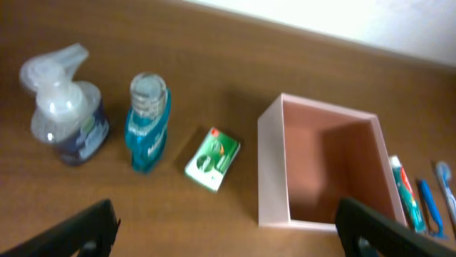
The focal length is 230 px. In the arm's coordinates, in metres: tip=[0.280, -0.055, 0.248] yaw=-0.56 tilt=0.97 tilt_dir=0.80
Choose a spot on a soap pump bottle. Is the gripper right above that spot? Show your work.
Soap pump bottle: pixel (70, 125)
Spot straight below the gripper: (173, 238)
Offset right in the picture ≈ -0.128 m
Offset up in the picture ≈ 0.102 m
Picture right, in the arm's axes = (cos(yaw), sin(yaw)) = (cos(-0.56), sin(-0.56)) = (0.847, -0.531)
Picture up, in the arm's axes = (-sin(yaw), cos(yaw)) = (0.531, 0.847)
Move = offset right * picture right + offset up * picture up = -0.128 * (0.847, -0.531) + 0.102 * (0.531, 0.847) = (-0.054, 0.154) m
Target = tip + move = (0.280, -0.055) + (-0.054, 0.154) = (0.226, 0.099) m
Length of the move = sqrt((-0.054)^2 + 0.154^2) = 0.163 m
Lined up (within 0.02 m)? 0.163 >= 0.02, so no
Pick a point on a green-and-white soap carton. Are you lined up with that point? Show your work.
Green-and-white soap carton: pixel (206, 168)
Spot straight below the gripper: (173, 238)
Offset right in the picture ≈ 0.037 m
Offset up in the picture ≈ 0.096 m
Picture right, in the arm's axes = (cos(yaw), sin(yaw)) = (cos(-0.56), sin(-0.56)) = (0.847, -0.531)
Picture up, in the arm's axes = (-sin(yaw), cos(yaw)) = (0.531, 0.847)
Move = offset right * picture right + offset up * picture up = 0.037 * (0.847, -0.531) + 0.096 * (0.531, 0.847) = (0.082, 0.062) m
Target = tip + move = (0.280, -0.055) + (0.082, 0.062) = (0.362, 0.007) m
Length of the move = sqrt(0.082^2 + 0.062^2) = 0.103 m
Lined up (within 0.02 m)? 0.103 >= 0.02, so no
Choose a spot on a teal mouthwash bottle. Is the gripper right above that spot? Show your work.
Teal mouthwash bottle: pixel (146, 126)
Spot straight below the gripper: (173, 238)
Offset right in the picture ≈ -0.049 m
Offset up in the picture ≈ 0.098 m
Picture right, in the arm's axes = (cos(yaw), sin(yaw)) = (cos(-0.56), sin(-0.56)) = (0.847, -0.531)
Picture up, in the arm's axes = (-sin(yaw), cos(yaw)) = (0.531, 0.847)
Move = offset right * picture right + offset up * picture up = -0.049 * (0.847, -0.531) + 0.098 * (0.531, 0.847) = (0.011, 0.109) m
Target = tip + move = (0.280, -0.055) + (0.011, 0.109) = (0.291, 0.054) m
Length of the move = sqrt(0.011^2 + 0.109^2) = 0.110 m
Lined up (within 0.02 m)? 0.110 >= 0.02, so no
